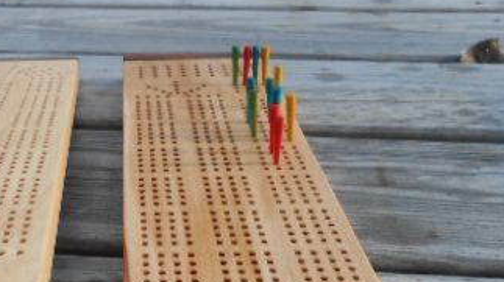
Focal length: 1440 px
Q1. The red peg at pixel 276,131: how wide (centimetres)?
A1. 0.6 centimetres.

